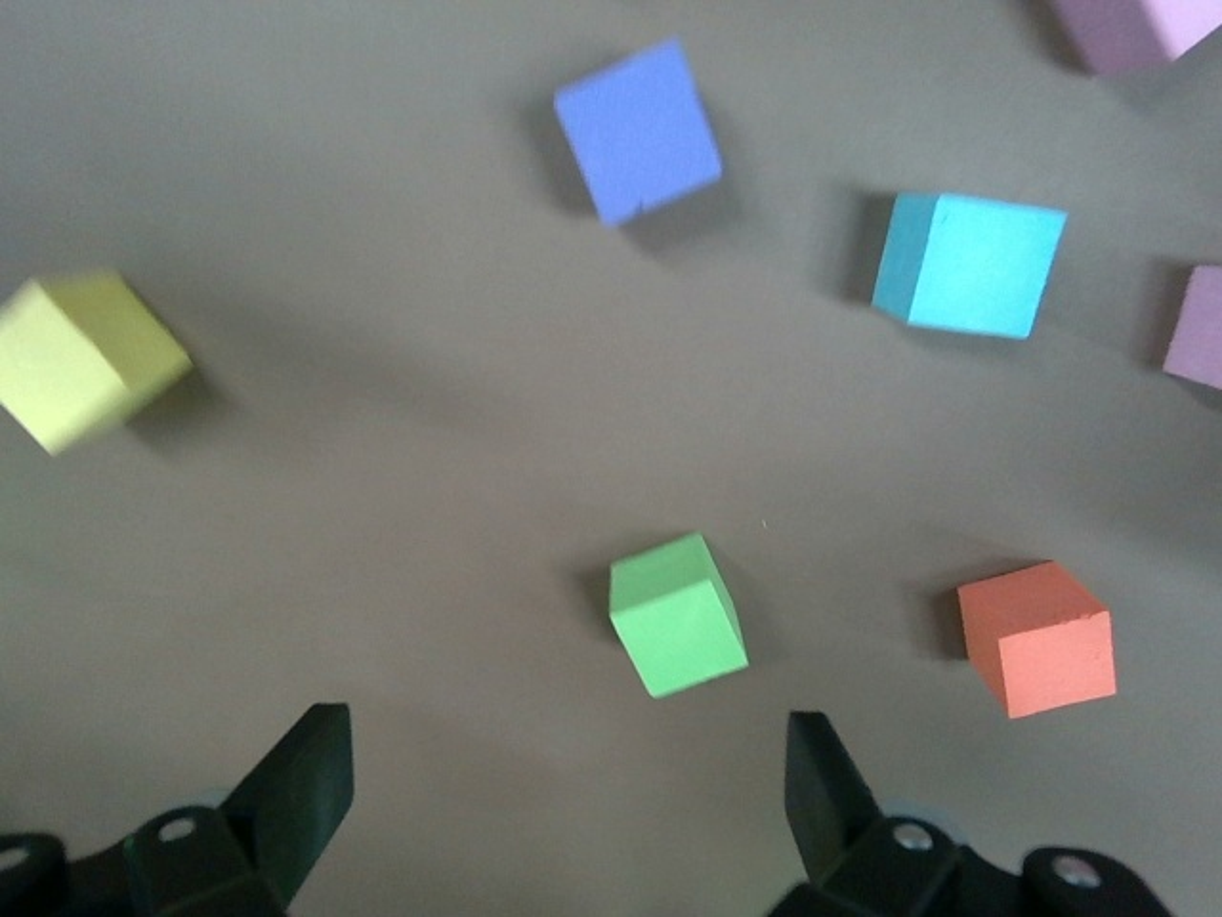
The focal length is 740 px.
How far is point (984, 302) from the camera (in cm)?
35.2
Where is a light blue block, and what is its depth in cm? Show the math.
Position in the image: (965, 266)
Edges: (884, 252), (1046, 277)
Apparent size = sqrt((1046 - 884)^2 + (277 - 252)^2) = 164 px
Actual size ≈ 7.8 cm
Depth = focal length * actual size / apparent size = 740 * 7.8 / 164 = 35.2 cm
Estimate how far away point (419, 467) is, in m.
0.446
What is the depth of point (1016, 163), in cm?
38.6
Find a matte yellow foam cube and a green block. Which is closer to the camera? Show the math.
Matte yellow foam cube: at (86, 354), depth ≈ 36.4 cm
Green block: at (673, 606), depth ≈ 40.5 cm
Comparison: 36.4 < 40.5
Closer: matte yellow foam cube
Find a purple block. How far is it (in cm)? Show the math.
Position in the image: (1194, 358)
Edges: (1192, 276), (1192, 379)
Apparent size = 379 - 276 = 103 px
Actual size ≈ 5.7 cm
Depth = focal length * actual size / apparent size = 740 * 5.7 / 103 = 41.0 cm
